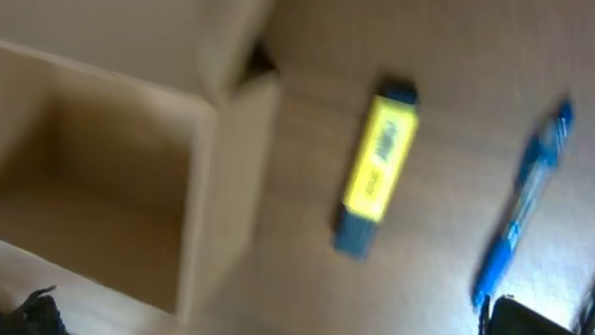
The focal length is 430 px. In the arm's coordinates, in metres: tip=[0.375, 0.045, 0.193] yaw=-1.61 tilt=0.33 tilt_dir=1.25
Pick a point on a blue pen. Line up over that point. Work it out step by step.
Blue pen: pixel (539, 162)
Spot straight below the gripper: (375, 121)
Offset right in the image ≈ 0.095 m
Offset up in the image ≈ -0.018 m
Image right, in the arm's axes = (cos(yaw), sin(yaw)) = (cos(-1.61), sin(-1.61)) = (-0.039, -0.999)
Image up, in the arm's axes = (-sin(yaw), cos(yaw)) = (0.999, -0.039)
Move = offset right * image right + offset up * image up = 0.095 * (-0.039, -0.999) + (-0.018) * (0.999, -0.039) = (-0.022, -0.094) m
Target = tip + move = (0.375, 0.045) + (-0.022, -0.094) = (0.353, -0.049) m
Distance to move = sqrt((-0.022)^2 + (-0.094)^2) = 0.097 m
Lined up already (within 0.02 m)? 0.097 >= 0.02, so no
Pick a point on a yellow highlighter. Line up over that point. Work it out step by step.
Yellow highlighter: pixel (391, 123)
Spot straight below the gripper: (375, 121)
Offset right in the image ≈ 0.009 m
Offset up in the image ≈ -0.001 m
Image right, in the arm's axes = (cos(yaw), sin(yaw)) = (cos(-1.61), sin(-1.61)) = (-0.039, -0.999)
Image up, in the arm's axes = (-sin(yaw), cos(yaw)) = (0.999, -0.039)
Move = offset right * image right + offset up * image up = 0.009 * (-0.039, -0.999) + (-0.001) * (0.999, -0.039) = (-0.001, -0.009) m
Target = tip + move = (0.375, 0.045) + (-0.001, -0.009) = (0.374, 0.036) m
Distance to move = sqrt((-0.001)^2 + (-0.009)^2) = 0.009 m
Lined up already (within 0.02 m)? 0.009 < 0.02, so yes
